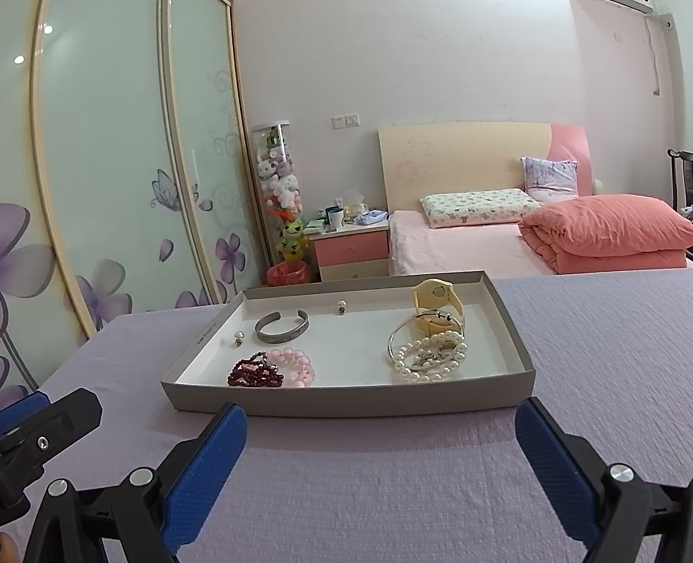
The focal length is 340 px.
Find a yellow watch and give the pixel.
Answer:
(434, 303)

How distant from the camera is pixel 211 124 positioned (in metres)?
1.715

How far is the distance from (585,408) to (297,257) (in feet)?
6.918

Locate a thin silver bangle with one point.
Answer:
(415, 335)

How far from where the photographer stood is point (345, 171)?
7.256ft

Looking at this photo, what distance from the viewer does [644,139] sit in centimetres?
177.1

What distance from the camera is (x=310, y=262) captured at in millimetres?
2251

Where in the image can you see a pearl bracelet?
(430, 360)

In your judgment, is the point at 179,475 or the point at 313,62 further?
the point at 313,62

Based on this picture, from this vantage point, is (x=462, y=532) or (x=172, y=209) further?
(x=172, y=209)

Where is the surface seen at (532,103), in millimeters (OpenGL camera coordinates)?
(1232, 1261, -1874)

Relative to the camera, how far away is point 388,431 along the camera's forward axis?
0.777 feet

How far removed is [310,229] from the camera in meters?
2.056

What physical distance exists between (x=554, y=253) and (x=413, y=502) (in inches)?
50.82

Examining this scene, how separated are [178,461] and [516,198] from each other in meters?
2.069

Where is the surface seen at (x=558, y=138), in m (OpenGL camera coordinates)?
(1.423, 1.029, -1.883)

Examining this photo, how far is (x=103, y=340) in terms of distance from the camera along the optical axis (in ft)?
1.596

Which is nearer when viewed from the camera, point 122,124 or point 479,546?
point 479,546

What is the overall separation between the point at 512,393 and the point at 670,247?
1.317 metres

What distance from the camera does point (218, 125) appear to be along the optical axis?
179.3cm
